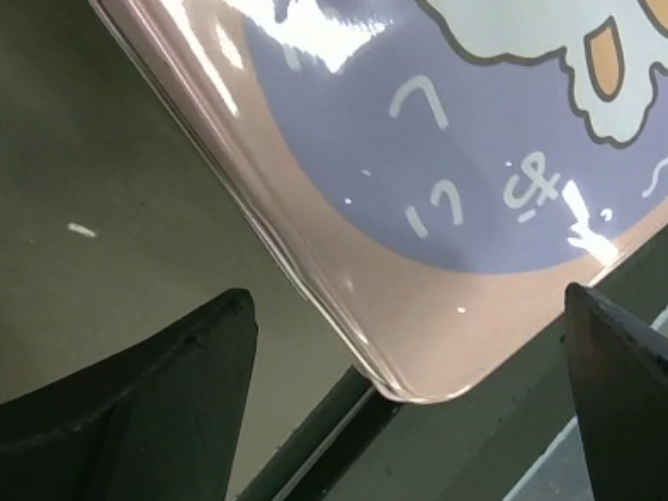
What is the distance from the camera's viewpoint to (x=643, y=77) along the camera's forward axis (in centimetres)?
16.2

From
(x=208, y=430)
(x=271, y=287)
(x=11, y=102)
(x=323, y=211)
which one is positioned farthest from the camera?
(x=271, y=287)

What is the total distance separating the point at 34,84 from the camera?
16.4cm

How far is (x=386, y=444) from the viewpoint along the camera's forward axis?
294mm

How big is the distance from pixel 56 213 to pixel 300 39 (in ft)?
0.307

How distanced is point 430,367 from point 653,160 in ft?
0.279

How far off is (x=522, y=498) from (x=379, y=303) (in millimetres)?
269

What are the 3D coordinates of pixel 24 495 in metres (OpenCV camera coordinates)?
(-0.029, 0.023, 0.067)

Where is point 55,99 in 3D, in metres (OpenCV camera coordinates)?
(-0.068, -0.037, 0.168)

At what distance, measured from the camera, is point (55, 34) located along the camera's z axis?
0.528ft

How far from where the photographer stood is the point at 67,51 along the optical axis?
16.4 centimetres

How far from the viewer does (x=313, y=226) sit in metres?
0.142

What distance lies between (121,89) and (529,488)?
310 mm

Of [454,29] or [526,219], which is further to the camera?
[526,219]

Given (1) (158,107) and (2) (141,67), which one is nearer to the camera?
(2) (141,67)

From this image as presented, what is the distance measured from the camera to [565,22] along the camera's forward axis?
0.145 metres

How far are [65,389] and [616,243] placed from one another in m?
0.150

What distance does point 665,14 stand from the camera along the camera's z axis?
0.513 ft

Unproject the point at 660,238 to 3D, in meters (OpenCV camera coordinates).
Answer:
(0.162, -0.006, 0.315)

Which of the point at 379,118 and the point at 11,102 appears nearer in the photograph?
the point at 379,118

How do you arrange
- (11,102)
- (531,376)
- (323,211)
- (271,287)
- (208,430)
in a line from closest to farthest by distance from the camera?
(208,430) → (323,211) → (11,102) → (271,287) → (531,376)

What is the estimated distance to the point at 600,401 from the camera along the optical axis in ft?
0.384
